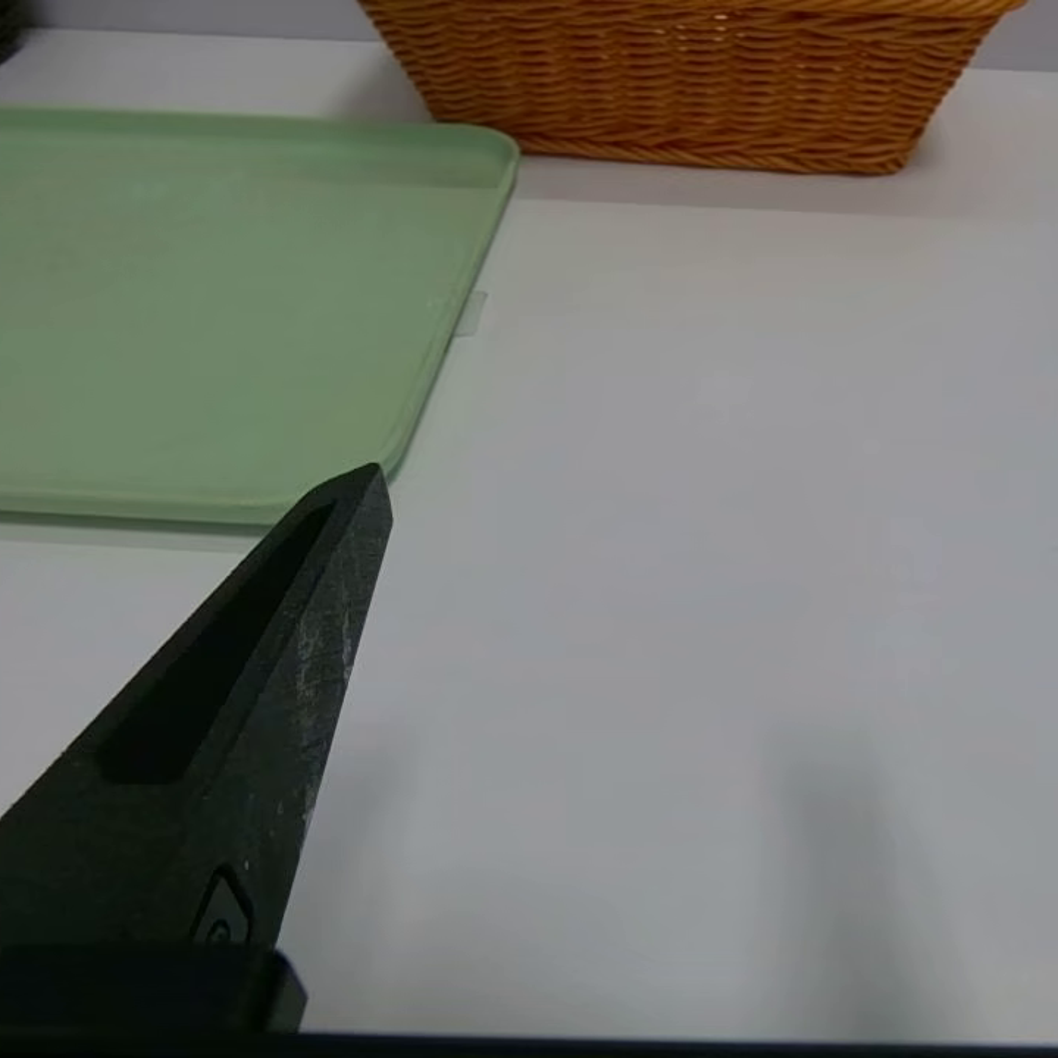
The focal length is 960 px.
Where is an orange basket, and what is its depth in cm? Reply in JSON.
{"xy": [794, 85], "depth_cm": 40.2}
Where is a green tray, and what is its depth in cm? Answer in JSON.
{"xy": [94, 313], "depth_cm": 33.6}
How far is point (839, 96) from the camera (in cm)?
40.4
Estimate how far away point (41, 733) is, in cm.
21.4
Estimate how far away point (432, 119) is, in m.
0.476
